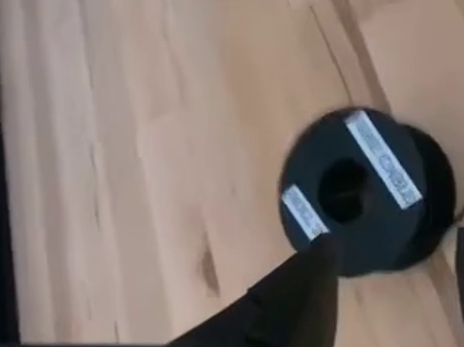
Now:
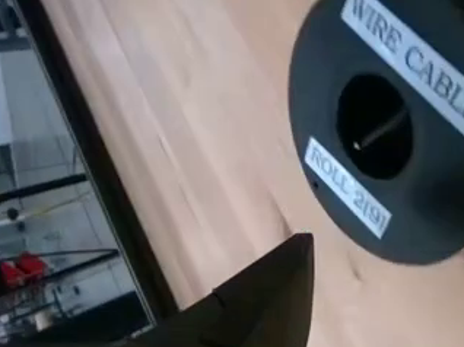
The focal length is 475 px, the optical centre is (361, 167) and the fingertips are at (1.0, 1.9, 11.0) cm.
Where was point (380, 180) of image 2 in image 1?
[336, 221]
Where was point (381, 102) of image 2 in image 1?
[349, 178]
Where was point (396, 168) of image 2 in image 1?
[349, 217]
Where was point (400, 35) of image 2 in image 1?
[380, 147]
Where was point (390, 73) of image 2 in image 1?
[368, 165]
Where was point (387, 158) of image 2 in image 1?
[343, 211]
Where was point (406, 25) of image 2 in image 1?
[385, 143]
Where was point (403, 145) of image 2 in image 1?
[357, 206]
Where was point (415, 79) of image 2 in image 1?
[383, 172]
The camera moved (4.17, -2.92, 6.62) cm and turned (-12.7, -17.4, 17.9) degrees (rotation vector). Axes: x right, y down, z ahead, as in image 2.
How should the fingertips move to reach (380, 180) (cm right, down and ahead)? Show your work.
Match in image 1: (336, 221)
Lens distortion: small
Corrected for the turn = (336, 221) rotated by (12.7, 17.4, -17.9) degrees = (483, 98)
Shift in x = 483 - 380 = 103 px
Pixels from centre = 483 - 361 = 122 px
Depth = (focal length * move right - pixels from centre * move ahead) / shift = (475 * 4.17 - 122 * 6.62) / 103 = (1980.75 - 807.64) / 103 = 1173.11 / 103 = 11.4 cm
Right of the camera = (x - centre x) * depth / focal length = (380 - 361) * 11.4 / 475 = 0.5 cm
Down from the camera = (y - centre y) * depth / focal length = (180 - 167) * 11.4 / 475 = 0.3 cm
Offset = (right, down, depth) - fingertips = (0.5, 0.3, 11.4) - (1.0, 1.9, 11.0) = (-0.5, -1.6, 0.4) cm
Between the fingers? maybe
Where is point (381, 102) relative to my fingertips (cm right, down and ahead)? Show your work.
Match in image 1: (349, 178)
Lens distortion: small
Corrected for the turn = (349, 178) rotated by (12.7, 17.4, -17.9) degrees = (483, 51)
Shift in x = 483 - 381 = 102 px
Pixels from centre = 483 - 361 = 122 px
Depth = (focal length * move right - pixels from centre * move ahead) / shift = (475 * 4.17 - 122 * 6.62) / 102 = (1980.75 - 807.64) / 102 = 1173.11 / 102 = 11.5 cm
Right of the camera = (x - centre x) * depth / focal length = (381 - 361) * 11.5 / 475 = 0.5 cm
Down from the camera = (y - centre y) * depth / focal length = (102 - 167) * 11.5 / 475 = -1.6 cm
Offset = (right, down, depth) - fingertips = (0.5, -1.6, 11.5) - (1.0, 1.9, 11.0) = (-0.5, -3.5, 0.5) cm
Between the fingers? no
